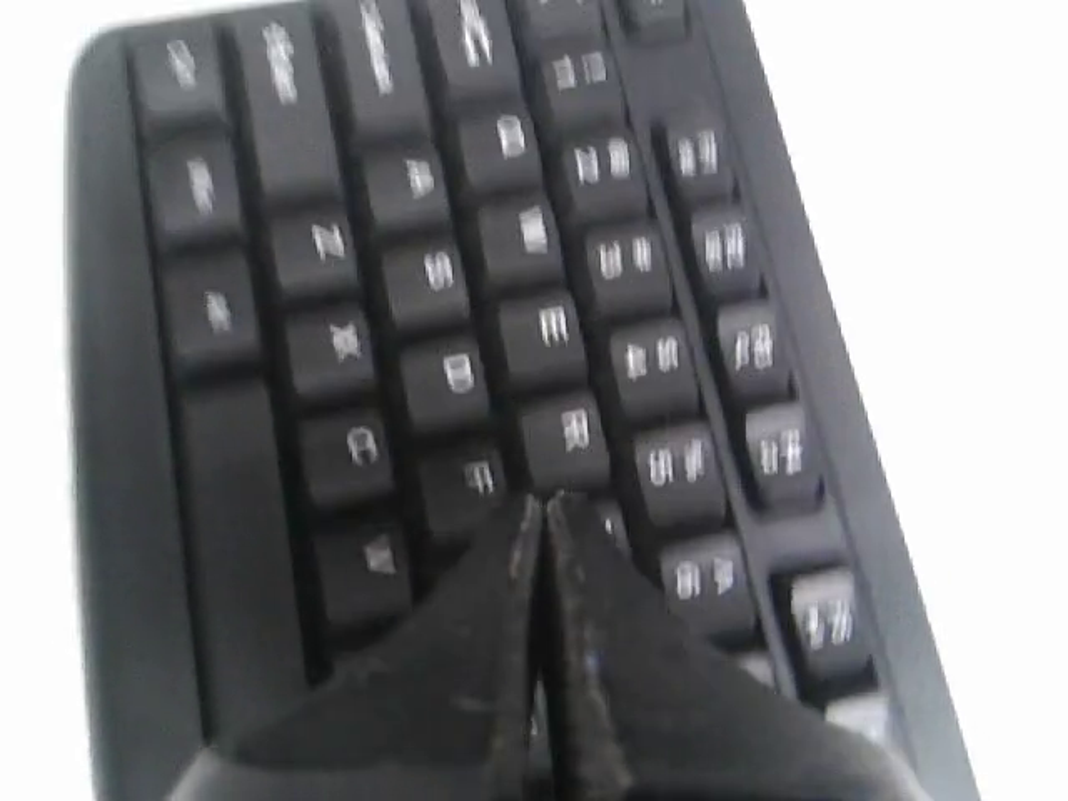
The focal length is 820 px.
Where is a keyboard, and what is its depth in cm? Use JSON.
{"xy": [421, 259], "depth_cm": 14.9}
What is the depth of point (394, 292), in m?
0.15
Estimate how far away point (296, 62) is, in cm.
15.7
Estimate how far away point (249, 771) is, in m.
0.05
